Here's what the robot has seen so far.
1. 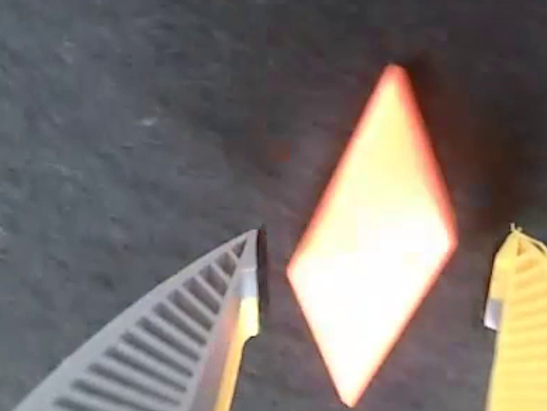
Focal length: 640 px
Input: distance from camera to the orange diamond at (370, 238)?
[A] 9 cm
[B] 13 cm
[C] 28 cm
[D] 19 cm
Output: B
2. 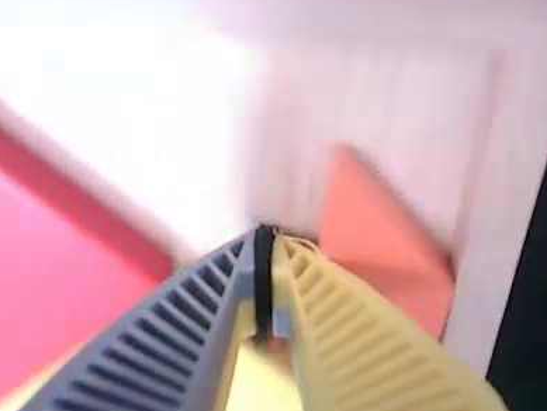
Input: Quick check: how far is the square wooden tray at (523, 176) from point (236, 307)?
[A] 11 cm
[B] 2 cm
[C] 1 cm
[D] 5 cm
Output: D
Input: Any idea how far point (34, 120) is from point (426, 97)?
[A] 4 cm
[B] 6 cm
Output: B
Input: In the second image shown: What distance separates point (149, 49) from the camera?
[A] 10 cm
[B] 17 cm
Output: A
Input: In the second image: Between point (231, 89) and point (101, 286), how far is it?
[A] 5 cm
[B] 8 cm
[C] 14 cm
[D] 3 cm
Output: A
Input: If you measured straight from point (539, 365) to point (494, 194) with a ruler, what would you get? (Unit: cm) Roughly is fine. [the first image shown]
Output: 4 cm
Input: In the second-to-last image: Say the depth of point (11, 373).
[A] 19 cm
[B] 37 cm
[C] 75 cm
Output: A
